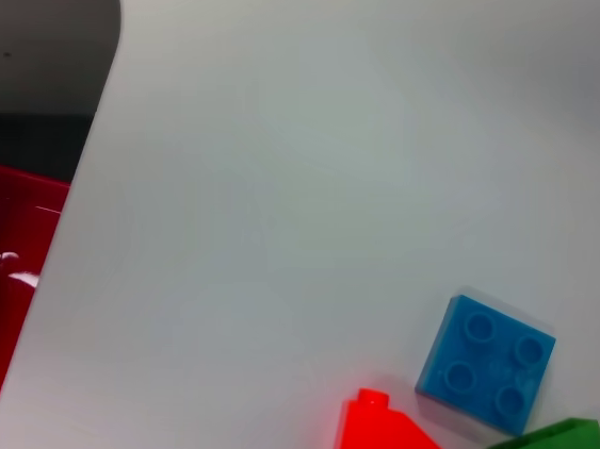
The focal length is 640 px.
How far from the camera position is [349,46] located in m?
0.22

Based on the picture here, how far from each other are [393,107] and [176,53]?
2.93 inches

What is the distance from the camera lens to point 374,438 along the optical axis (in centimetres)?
17.8

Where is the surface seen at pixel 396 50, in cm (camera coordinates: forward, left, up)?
(22.1, -3.3, 5.9)

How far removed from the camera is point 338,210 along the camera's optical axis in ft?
0.68

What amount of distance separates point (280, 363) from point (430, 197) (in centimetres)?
7.1

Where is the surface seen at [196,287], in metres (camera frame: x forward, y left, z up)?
(0.197, 0.032, -0.019)

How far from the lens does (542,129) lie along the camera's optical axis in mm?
217

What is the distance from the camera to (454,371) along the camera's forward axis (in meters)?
0.19

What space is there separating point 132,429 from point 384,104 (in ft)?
0.42

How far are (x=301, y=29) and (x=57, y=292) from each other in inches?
4.58

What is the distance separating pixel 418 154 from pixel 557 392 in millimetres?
85

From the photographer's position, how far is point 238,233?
0.664ft

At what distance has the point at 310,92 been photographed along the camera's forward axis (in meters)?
0.22

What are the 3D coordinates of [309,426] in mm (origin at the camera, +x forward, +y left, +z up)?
(190, -3, -59)

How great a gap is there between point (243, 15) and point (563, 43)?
4.34 inches

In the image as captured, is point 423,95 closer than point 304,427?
No

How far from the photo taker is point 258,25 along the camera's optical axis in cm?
22.1

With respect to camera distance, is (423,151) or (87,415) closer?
(87,415)

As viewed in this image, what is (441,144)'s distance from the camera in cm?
21.4
